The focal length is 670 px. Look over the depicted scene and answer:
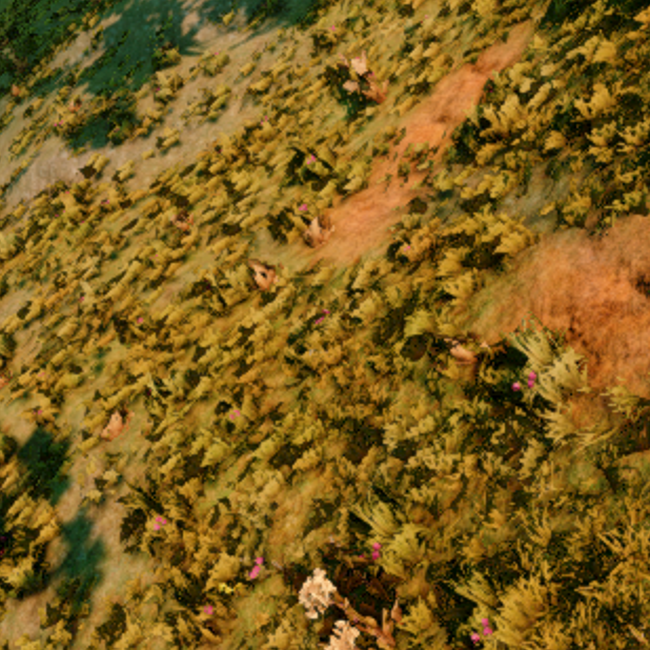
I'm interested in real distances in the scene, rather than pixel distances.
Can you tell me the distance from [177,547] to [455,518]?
100 inches

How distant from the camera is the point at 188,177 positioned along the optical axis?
10.7 metres

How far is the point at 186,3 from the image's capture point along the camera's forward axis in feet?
45.5

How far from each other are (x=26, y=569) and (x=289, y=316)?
3570 millimetres

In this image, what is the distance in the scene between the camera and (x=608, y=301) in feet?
15.3

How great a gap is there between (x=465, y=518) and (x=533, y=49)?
5.33m

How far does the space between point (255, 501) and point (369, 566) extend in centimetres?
150

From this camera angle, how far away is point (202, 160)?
35.4 feet

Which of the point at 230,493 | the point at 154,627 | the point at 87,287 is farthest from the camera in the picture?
the point at 87,287

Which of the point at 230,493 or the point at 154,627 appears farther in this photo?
the point at 230,493

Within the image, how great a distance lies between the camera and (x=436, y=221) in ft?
22.2

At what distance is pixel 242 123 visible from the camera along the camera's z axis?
36.8 ft

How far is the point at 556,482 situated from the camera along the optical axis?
4148mm

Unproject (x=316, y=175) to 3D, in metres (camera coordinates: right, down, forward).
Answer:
(-0.17, -2.01, 9.09)

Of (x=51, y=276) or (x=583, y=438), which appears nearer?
(x=583, y=438)

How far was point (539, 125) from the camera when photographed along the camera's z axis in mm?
6612

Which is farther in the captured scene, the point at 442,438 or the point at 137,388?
the point at 137,388

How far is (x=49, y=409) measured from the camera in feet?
24.9

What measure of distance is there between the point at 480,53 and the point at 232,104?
474 cm

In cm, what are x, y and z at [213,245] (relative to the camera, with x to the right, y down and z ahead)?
(-156, -109, 897)

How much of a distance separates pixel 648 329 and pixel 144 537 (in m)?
4.18

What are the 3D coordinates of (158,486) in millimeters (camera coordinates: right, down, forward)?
(-1596, 1523, 6201)

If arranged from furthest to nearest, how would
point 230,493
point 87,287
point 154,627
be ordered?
point 87,287 → point 230,493 → point 154,627
